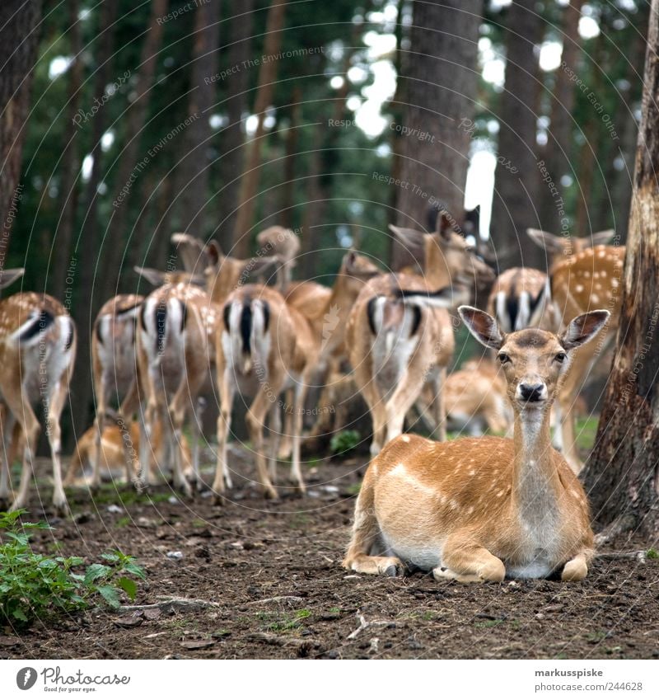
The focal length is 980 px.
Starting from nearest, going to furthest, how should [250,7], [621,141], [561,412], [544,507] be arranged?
[544,507] < [561,412] < [250,7] < [621,141]

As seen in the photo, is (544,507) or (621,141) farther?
(621,141)

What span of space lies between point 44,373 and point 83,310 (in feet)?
25.6

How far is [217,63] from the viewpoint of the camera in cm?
1830

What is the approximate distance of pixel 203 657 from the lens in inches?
175

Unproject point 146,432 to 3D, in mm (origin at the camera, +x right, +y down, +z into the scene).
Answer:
(-1943, 873, 10375)

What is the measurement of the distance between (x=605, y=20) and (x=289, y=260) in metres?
13.4

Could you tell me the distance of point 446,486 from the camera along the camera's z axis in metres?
5.70

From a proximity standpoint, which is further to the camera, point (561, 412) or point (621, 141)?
point (621, 141)

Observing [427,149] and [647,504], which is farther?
[427,149]

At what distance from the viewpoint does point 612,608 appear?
4.64 meters

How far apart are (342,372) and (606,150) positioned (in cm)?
1810

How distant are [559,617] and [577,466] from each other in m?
4.46

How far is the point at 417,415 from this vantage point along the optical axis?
11938 millimetres

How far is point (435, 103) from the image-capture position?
10695 millimetres

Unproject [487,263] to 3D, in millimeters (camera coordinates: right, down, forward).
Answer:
(2014, -1104, 12492)

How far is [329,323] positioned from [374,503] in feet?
16.6

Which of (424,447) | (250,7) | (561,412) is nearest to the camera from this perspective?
(424,447)

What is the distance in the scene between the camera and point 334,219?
31.1m

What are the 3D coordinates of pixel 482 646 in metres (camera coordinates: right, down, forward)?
(0.66, 1.28, 4.23)

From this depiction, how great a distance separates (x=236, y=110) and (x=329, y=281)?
15.1 meters

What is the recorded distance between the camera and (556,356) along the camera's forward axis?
16.5 feet

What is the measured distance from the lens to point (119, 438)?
1288 cm
